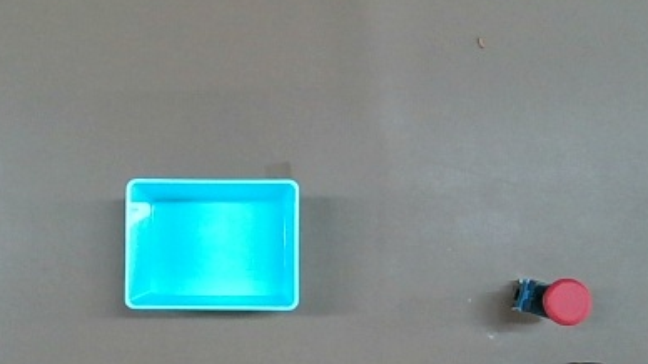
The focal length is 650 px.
Question: Give me the width of the red button at (567, 299), please. Tell me briefly.
Answer: In reality, the red button at (567, 299) is 39 millimetres wide.

